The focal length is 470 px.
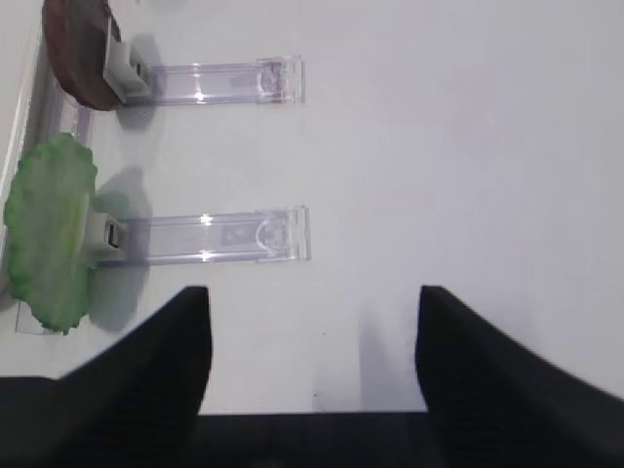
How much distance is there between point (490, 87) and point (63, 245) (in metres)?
0.317

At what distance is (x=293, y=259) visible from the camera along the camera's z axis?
0.333m

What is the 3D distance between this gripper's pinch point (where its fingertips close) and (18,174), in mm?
200

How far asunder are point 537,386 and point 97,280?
12.61 inches

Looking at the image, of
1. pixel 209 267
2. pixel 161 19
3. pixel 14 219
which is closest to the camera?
pixel 14 219

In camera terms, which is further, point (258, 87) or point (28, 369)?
point (258, 87)

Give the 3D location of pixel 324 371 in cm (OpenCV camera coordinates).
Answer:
(0.6, 9.9, 31.0)

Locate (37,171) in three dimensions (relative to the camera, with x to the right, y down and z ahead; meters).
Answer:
(-0.147, -0.025, 0.254)

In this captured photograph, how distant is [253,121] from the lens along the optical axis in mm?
367

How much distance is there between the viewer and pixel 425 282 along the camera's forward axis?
0.326 meters

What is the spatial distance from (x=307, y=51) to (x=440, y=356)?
0.327 metres

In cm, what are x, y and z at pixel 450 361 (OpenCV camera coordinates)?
(2.8, 2.9, 9.7)

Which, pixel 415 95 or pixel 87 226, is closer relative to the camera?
pixel 87 226

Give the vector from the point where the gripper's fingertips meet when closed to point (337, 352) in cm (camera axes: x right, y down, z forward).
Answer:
(1.6, 6.3, 19.1)

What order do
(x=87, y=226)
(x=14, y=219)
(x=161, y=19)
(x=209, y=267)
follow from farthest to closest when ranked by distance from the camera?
(x=161, y=19) > (x=209, y=267) > (x=87, y=226) > (x=14, y=219)

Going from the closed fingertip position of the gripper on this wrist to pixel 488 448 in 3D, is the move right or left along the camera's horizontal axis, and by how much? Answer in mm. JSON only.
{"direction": "right", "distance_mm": 29}

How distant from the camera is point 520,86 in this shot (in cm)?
36.8

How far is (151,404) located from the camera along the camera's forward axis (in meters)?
0.082

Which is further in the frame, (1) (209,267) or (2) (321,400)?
(1) (209,267)

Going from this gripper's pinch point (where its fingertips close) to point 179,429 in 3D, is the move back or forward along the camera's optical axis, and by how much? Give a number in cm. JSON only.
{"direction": "back", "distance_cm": 2.4}

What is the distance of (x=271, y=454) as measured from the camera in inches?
11.64

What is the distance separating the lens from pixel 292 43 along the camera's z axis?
1.267ft

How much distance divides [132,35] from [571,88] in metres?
0.351

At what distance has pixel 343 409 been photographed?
30.3 centimetres

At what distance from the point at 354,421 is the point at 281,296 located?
0.092 meters

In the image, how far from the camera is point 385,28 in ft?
1.271

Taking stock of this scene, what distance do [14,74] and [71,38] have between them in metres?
0.131
